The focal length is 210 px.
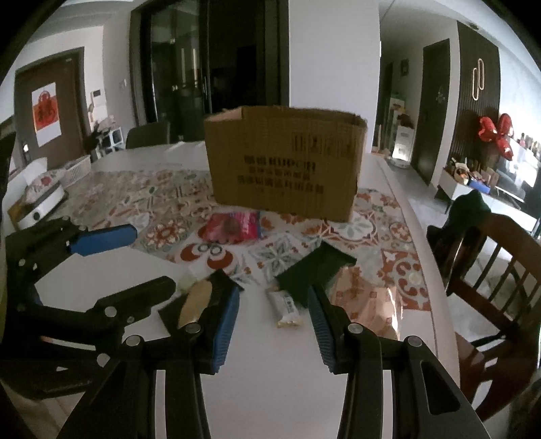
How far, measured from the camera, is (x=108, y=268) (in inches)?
9.19

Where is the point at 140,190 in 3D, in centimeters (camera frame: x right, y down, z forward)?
(-32.6, -10.3, 42.7)

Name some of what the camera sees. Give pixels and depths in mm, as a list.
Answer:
- small white packet [286,307]: 188 mm

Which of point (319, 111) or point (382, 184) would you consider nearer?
point (319, 111)

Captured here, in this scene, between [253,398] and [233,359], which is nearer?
[253,398]

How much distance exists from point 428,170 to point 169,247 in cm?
300.3

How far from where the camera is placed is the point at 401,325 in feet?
0.563

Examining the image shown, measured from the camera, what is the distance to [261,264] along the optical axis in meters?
0.247

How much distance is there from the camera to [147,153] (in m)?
0.715

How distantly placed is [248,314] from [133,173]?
0.605 meters

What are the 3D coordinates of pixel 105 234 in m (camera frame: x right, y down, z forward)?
(-0.125, 0.002, 0.117)

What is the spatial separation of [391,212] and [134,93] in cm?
228.3

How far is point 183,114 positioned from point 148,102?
1.510 ft

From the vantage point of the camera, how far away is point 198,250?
0.872 feet

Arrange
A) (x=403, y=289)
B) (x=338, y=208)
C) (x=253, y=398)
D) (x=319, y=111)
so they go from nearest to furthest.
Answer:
(x=253, y=398) < (x=403, y=289) < (x=338, y=208) < (x=319, y=111)

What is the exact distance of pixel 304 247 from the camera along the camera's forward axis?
27.0cm

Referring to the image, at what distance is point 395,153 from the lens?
283.5 centimetres

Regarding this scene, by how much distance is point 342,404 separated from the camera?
120 millimetres
